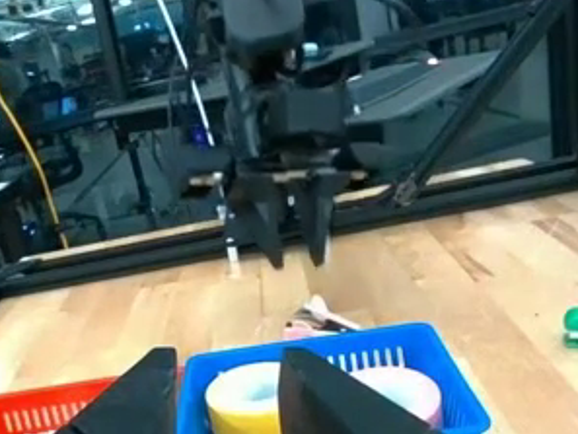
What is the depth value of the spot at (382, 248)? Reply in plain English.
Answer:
It's roughly 70.8 cm from the lens.
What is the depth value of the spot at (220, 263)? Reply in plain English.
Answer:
It's roughly 74.8 cm from the lens.
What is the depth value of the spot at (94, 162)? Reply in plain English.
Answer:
It's roughly 326.9 cm from the lens.
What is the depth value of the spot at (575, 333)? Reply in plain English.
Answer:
It's roughly 46.7 cm from the lens.
